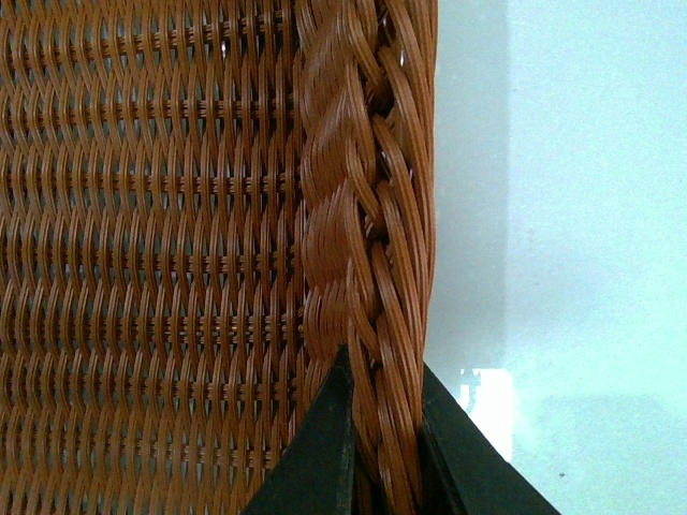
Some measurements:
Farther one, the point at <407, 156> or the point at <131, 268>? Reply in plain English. The point at <131, 268>, it's more distant.
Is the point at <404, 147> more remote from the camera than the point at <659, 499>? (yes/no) no
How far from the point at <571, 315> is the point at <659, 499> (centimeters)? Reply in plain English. Estimated: 6.6 cm.
